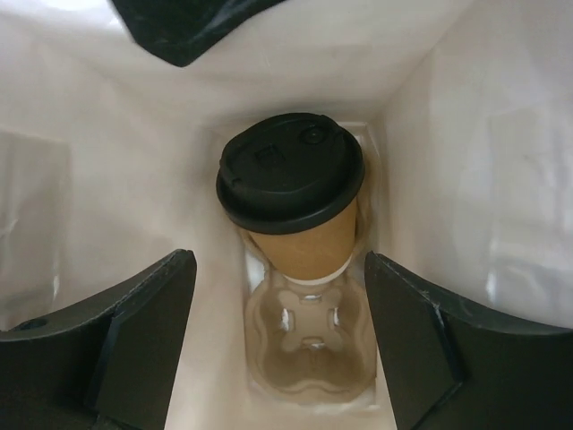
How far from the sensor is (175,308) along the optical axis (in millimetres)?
123

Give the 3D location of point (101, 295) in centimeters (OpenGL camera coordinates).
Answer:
(-5.0, -2.1, -9.5)

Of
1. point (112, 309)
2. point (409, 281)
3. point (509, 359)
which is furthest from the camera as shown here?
point (409, 281)

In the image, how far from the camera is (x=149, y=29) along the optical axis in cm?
7.0

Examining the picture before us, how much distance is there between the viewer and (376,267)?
5.33 inches

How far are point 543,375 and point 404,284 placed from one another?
5.4 cm

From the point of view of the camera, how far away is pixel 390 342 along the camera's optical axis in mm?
116

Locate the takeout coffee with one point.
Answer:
(291, 179)

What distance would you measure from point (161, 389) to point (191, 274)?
0.05 meters

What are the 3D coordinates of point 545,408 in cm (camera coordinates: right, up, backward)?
(4.0, -2.9, -5.3)

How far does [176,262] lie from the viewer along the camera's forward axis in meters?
0.13

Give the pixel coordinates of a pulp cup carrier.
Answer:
[312, 345]

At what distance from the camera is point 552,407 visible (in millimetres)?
52

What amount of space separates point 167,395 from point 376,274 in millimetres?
85

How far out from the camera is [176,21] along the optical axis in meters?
0.07

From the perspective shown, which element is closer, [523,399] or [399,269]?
[523,399]

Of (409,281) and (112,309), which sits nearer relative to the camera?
(112,309)

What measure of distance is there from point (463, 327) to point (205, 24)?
0.08 m

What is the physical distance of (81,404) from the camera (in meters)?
0.07
